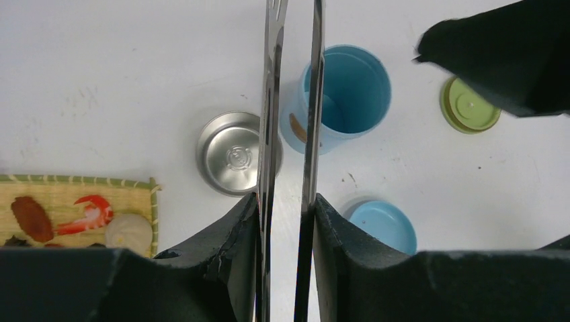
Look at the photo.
If you're looking at the blue lid in the image and want to look at the shrimp next, which way do you shift your gaze, right or left? Answer in JSON. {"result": "left"}
To move the shrimp away from the middle of the image, do I slide it left or right? Answer in JSON. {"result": "left"}
For a person standing where the camera is and facing the same way, which hand, left or right, is farther from the blue lid? Answer in JSON. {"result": "left"}
